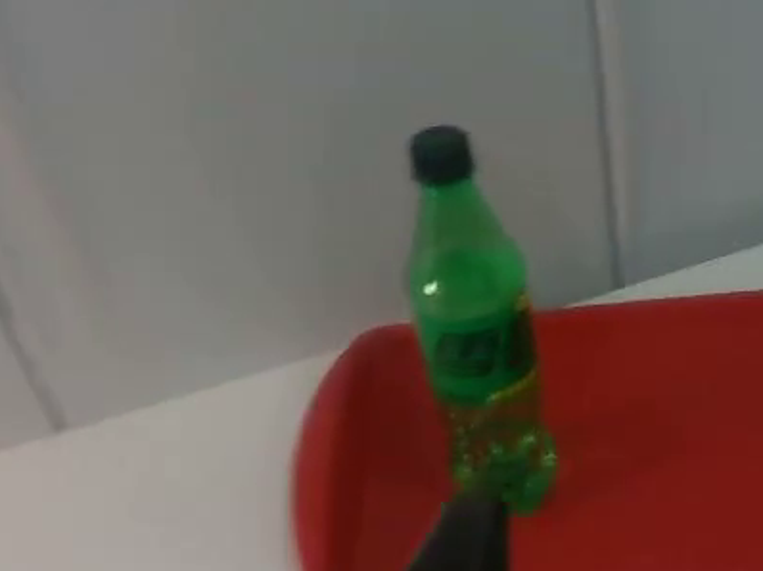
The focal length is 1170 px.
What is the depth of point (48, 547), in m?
0.686
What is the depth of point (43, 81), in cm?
63.1
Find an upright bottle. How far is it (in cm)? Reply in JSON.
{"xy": [472, 324], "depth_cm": 57.5}
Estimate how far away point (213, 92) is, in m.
0.670
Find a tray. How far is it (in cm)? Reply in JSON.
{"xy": [744, 439], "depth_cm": 69.8}
